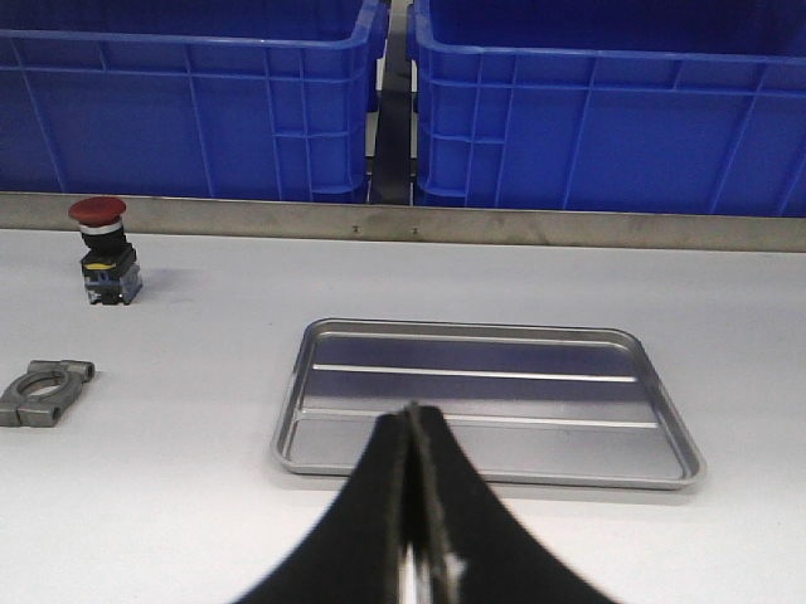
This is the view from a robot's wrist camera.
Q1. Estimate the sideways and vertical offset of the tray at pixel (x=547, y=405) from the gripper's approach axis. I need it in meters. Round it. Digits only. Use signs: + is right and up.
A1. +0.09, -0.14

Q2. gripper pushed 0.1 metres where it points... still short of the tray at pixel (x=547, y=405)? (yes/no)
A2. yes

